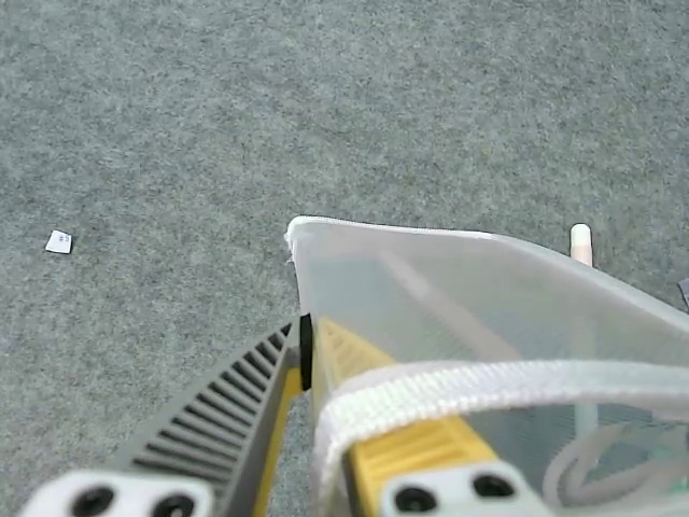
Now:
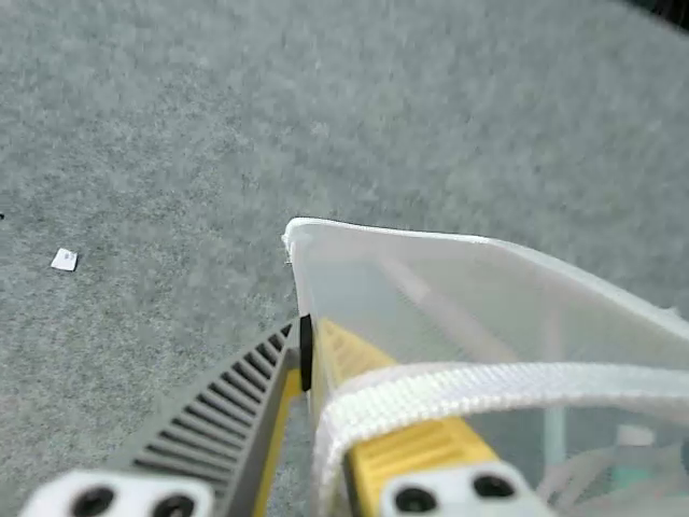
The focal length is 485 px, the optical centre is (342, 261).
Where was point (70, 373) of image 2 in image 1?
[74, 360]
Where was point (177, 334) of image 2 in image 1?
[181, 316]
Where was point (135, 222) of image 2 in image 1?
[130, 199]
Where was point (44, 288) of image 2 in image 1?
[40, 273]
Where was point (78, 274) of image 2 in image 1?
[74, 256]
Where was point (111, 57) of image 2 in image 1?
[95, 21]
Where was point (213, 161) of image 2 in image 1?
[210, 129]
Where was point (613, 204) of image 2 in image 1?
[642, 159]
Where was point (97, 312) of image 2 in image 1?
[97, 297]
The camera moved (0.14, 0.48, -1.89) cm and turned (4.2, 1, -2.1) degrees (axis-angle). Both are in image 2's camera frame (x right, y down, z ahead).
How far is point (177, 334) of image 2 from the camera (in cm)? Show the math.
In image 1: (181, 316)
Lens distortion: small
Without the rotation = (181, 316) rotated by (-4.2, -1, 2.1) degrees = (167, 347)
Parallax in y = 347 − 334 = 13 px
Pixels from centre = 347 − 261 = 86 px
Depth = (focal length × move down − pixels from centre × move ahead) ÷ parallax = (485 × 0.48 − 86 × (-1.89)) ÷ 13 = (232.8 − (-162.54)) ÷ 13 = 395.34 ÷ 13 = 30.4 cm
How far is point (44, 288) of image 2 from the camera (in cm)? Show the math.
In image 1: (40, 273)
Lens distortion: small
Without the rotation = (40, 273) rotated by (-4.2, -1, 2.1) degrees = (26, 298)
Parallax in x = 26 − 44 = -18 px
Pixels from centre = 26 − 342 = -316 px
Depth = (focal length × move right − pixels from centre × move ahead) ÷ parallax = (485 × 0.14 − (-316) × (-1.89)) ÷ (-18) = (67.9 − 597.24) ÷ (-18) = -529.34 ÷ (-18) = 29.4 cm
